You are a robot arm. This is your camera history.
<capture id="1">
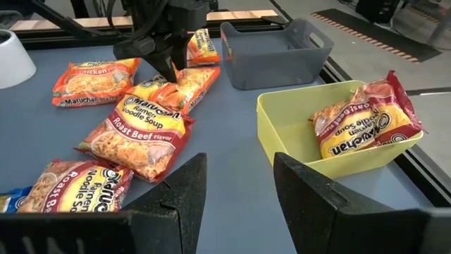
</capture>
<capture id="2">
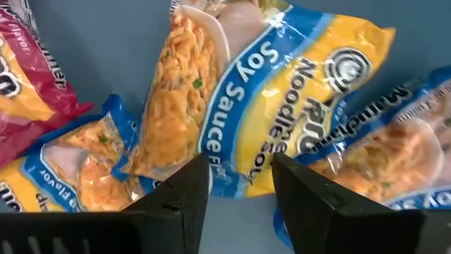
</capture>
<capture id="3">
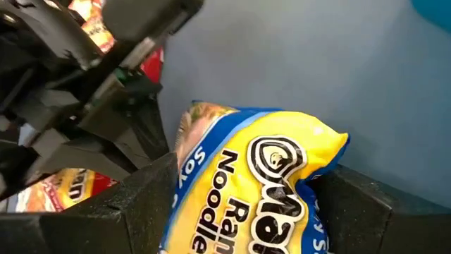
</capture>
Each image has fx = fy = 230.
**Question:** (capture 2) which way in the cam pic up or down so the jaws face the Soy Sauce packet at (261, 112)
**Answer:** The gripper should go up.

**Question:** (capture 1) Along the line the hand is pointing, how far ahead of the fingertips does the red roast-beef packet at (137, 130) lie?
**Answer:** Estimated 181 millimetres.

